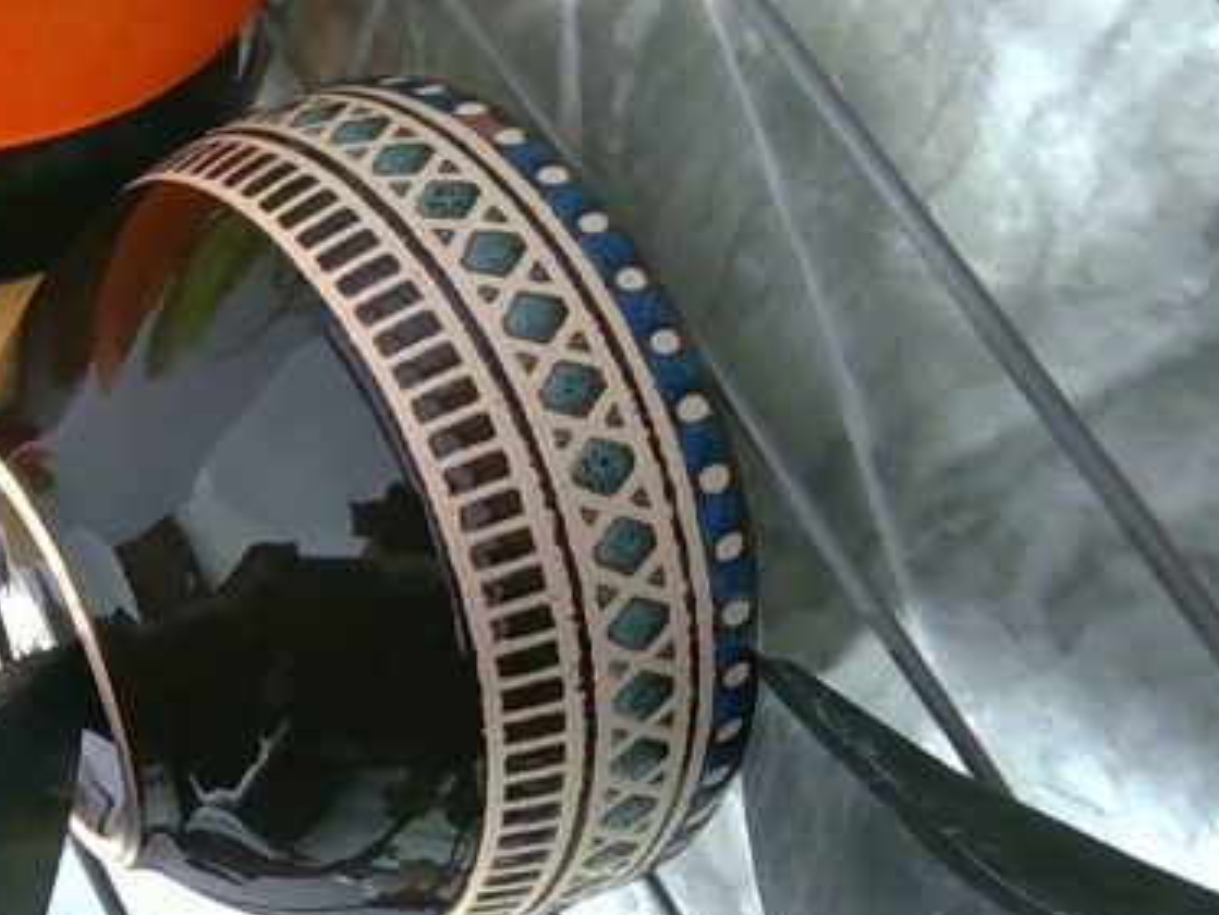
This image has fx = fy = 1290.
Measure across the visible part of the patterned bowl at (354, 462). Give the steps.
True size ~ 7.6 cm
Opposite edges: (46, 650), (711, 394)
Apparent size = sqrt((711 - 46)**2 + (650 - 394)**2) = 713 px
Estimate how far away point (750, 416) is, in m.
0.165
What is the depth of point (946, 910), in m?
0.079
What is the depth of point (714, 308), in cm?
16.4
